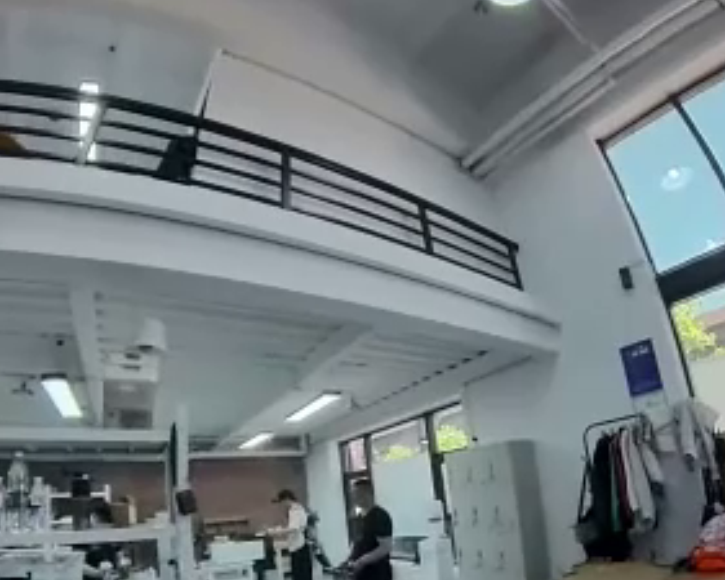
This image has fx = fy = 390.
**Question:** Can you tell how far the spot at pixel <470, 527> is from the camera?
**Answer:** 3175 millimeters

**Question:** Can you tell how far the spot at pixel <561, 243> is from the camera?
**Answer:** 3719 millimeters

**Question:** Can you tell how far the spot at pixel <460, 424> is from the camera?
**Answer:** 4359 millimeters

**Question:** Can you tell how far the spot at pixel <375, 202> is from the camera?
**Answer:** 3153 millimeters

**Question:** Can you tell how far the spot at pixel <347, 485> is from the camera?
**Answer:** 4733 millimeters

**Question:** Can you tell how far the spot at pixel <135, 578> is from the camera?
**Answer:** 1168 millimeters

